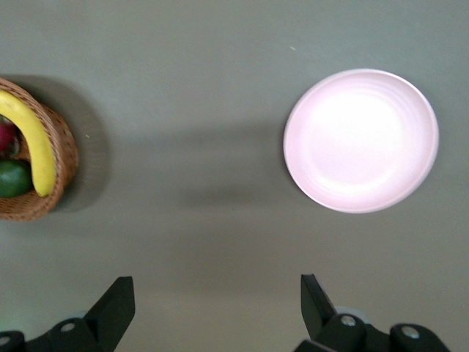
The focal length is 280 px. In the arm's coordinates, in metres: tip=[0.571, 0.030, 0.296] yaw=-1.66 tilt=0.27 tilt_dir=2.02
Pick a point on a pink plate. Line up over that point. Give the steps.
Pink plate: at (360, 142)
Going straight down, the gripper lands at: (270, 168)
Error right in the image ≈ 0.129 m
Error up in the image ≈ 0.045 m
Image right, in the arm's axes = (cos(yaw), sin(yaw)) = (cos(-1.66), sin(-1.66)) = (-0.089, -0.996)
Image up, in the arm's axes = (-sin(yaw), cos(yaw)) = (0.996, -0.089)
Move = error right × image right + error up × image up = 0.129 × (-0.089, -0.996) + 0.045 × (0.996, -0.089) = (0.033, -0.132) m
Target = tip + move = (0.571, 0.030) + (0.033, -0.132) = (0.604, -0.102) m
Distance to move = √(0.033² + (-0.132)²) = 0.136 m
Lined up to begin with (within 0.02 m)? 0.136 ≥ 0.02, so no
